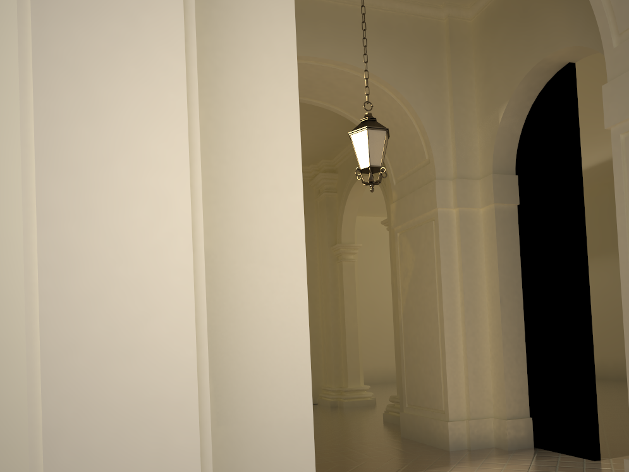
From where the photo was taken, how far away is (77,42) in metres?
2.22

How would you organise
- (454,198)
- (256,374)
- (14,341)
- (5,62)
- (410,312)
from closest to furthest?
(256,374)
(14,341)
(5,62)
(454,198)
(410,312)

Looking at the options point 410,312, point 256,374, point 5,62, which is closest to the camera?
point 256,374

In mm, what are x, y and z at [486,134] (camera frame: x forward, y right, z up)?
(8553, 2552, 1477)

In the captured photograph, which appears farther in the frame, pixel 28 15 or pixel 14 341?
pixel 14 341

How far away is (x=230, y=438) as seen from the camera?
8.09 ft

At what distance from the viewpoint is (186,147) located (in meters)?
2.27

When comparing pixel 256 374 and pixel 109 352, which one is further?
pixel 256 374

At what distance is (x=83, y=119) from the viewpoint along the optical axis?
2164 millimetres

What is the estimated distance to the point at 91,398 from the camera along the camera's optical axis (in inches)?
77.2

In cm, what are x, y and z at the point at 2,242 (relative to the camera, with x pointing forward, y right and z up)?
(360, -201, -5)

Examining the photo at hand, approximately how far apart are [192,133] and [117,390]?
41.7 inches

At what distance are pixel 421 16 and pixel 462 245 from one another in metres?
3.48

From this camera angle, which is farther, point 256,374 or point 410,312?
point 410,312

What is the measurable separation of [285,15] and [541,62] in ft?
18.6

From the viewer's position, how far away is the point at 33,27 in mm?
2176

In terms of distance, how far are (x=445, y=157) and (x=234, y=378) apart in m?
6.77

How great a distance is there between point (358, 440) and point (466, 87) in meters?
5.81

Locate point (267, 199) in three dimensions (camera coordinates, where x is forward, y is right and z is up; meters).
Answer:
(2.76, -0.23, 0.17)

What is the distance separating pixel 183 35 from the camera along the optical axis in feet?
7.75

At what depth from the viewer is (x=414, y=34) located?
8.83m

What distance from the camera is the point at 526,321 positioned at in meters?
8.01

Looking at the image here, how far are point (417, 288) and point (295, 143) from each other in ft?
20.8
